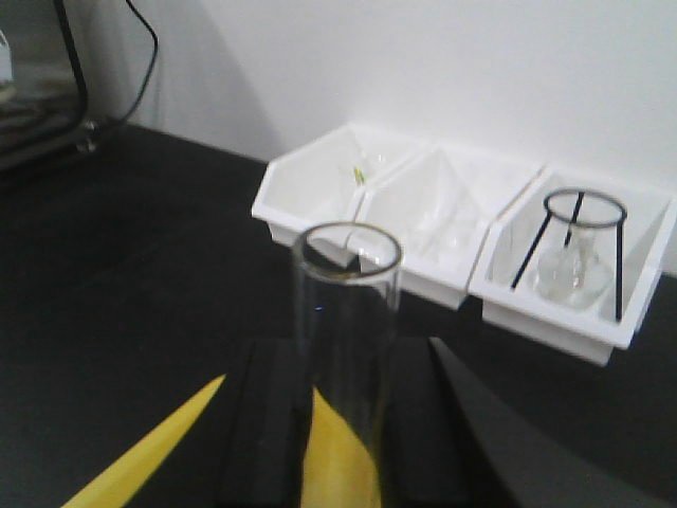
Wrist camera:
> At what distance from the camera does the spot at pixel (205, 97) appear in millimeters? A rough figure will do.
Around 1012 mm
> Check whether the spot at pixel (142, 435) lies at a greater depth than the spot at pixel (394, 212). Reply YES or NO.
NO
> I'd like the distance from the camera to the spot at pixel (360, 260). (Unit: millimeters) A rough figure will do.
Around 105 mm
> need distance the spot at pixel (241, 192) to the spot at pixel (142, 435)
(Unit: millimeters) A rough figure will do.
Around 485 mm
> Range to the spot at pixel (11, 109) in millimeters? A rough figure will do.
Around 943 mm
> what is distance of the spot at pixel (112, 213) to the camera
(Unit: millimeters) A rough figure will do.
Around 845 mm
